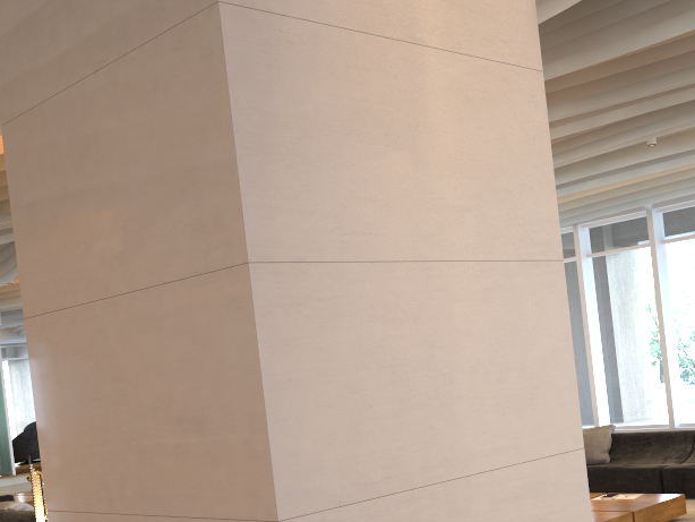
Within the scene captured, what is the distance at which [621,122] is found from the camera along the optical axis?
9.59 metres

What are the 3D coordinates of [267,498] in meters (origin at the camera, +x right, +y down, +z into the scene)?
(-0.19, 0.57, 2.42)

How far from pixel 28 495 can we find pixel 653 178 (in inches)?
416

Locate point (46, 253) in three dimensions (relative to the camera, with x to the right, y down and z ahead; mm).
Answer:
(-918, -17, 3256)

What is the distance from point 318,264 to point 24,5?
4.52ft

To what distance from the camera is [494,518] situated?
9.45 ft

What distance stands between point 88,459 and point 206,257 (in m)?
0.90

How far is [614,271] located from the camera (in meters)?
15.5

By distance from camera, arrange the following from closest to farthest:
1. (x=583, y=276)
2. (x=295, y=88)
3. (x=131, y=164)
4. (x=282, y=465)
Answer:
(x=282, y=465)
(x=295, y=88)
(x=131, y=164)
(x=583, y=276)

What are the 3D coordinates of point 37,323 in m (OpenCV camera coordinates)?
(-0.97, 0.20, 3.32)

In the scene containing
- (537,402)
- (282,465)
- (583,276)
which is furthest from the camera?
(583,276)

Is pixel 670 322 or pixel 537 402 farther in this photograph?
pixel 670 322

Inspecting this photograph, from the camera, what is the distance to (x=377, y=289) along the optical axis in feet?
8.92

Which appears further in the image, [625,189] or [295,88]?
[625,189]

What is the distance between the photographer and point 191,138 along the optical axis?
8.63 ft

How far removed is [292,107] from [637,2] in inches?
178

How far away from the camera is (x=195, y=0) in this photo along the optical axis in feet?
8.54

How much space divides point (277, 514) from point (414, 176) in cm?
104

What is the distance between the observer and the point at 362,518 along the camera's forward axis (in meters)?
2.56

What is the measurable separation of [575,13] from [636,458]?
5.19 metres

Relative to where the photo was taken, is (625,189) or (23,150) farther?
(625,189)

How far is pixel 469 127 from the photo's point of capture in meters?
3.06

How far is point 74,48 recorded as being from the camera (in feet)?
10.1
